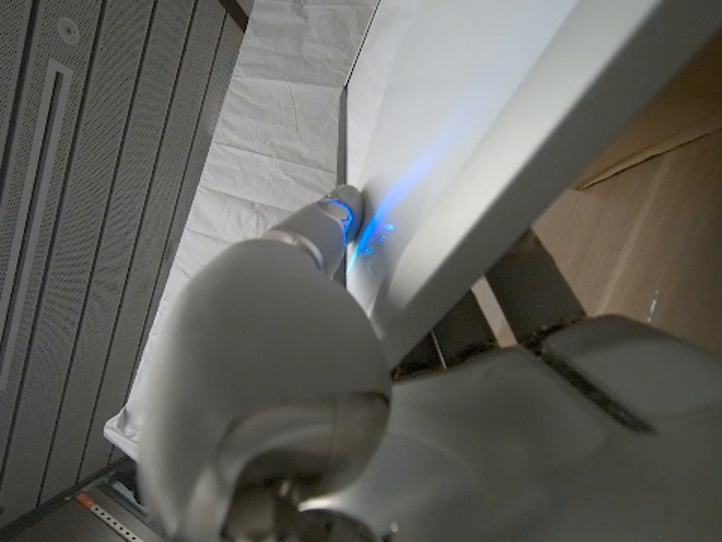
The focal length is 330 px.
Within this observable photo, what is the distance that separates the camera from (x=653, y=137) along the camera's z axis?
0.22 m

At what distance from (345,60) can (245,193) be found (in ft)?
1.39

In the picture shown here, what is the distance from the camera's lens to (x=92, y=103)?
1.26 m

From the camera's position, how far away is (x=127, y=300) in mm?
1677

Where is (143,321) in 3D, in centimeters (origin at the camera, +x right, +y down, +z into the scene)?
(-128.3, 27.3, 183.0)

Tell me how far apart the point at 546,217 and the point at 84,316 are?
188.0cm

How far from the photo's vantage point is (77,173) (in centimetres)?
127.2

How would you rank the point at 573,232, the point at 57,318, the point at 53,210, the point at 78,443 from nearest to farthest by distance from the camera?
the point at 573,232, the point at 53,210, the point at 57,318, the point at 78,443

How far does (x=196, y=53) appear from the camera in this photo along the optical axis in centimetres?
166.3

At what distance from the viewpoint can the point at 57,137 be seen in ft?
3.84

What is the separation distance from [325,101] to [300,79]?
0.336ft

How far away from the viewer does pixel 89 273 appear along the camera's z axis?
1430 mm

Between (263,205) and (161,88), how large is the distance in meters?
1.09

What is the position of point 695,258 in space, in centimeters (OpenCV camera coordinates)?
(15.2, -0.5, 17.0)

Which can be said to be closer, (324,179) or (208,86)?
(324,179)

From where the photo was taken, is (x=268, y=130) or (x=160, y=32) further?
(x=160, y=32)

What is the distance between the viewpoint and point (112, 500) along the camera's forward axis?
165.5 centimetres
